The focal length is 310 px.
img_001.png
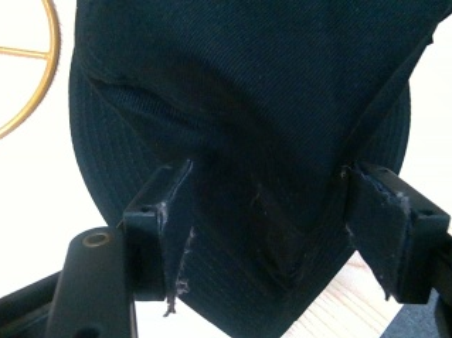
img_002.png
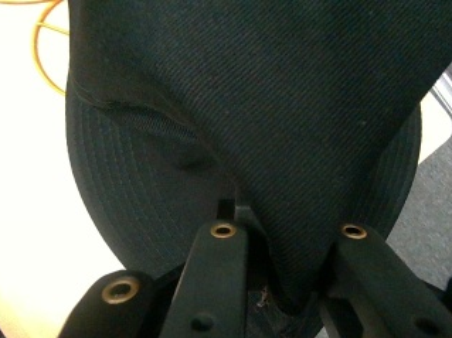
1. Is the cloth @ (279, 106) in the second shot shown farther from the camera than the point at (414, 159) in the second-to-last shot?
No.
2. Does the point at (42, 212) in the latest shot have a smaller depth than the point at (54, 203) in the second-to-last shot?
No.
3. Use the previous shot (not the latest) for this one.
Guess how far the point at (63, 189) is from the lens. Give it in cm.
21.4
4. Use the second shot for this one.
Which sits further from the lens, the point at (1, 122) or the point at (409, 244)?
point at (409, 244)
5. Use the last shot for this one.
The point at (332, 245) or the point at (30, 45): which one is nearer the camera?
point at (332, 245)
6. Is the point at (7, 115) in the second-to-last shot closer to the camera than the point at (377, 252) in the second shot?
No.
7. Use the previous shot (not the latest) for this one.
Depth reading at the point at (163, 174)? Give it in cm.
9.3
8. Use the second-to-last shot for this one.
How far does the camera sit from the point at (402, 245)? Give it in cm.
7.1
